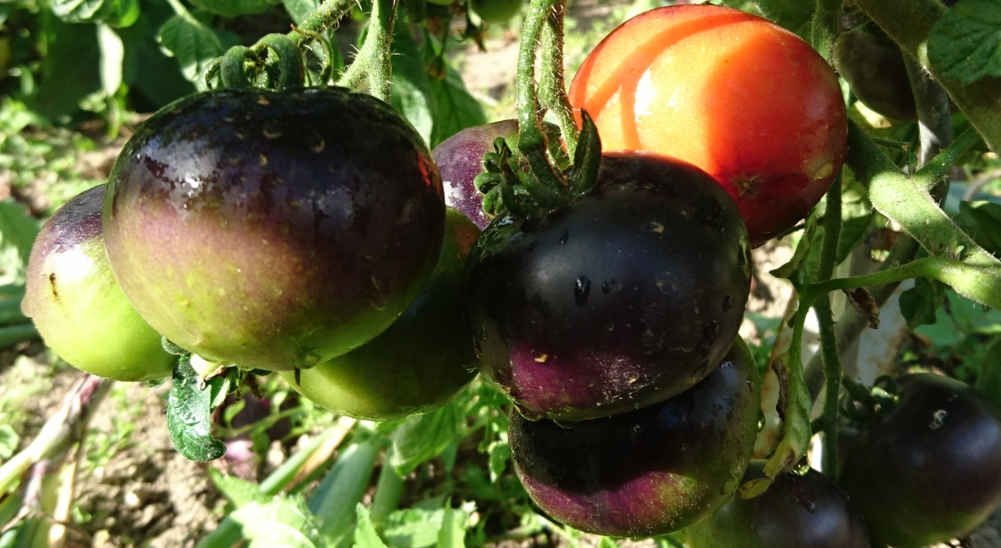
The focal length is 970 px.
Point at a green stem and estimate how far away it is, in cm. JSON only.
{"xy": [827, 328], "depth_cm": 23.0}
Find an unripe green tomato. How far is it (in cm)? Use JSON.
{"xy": [405, 348], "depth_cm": 18.9}
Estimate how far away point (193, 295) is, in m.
0.15
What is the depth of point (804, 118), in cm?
18.2
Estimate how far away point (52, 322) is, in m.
0.21
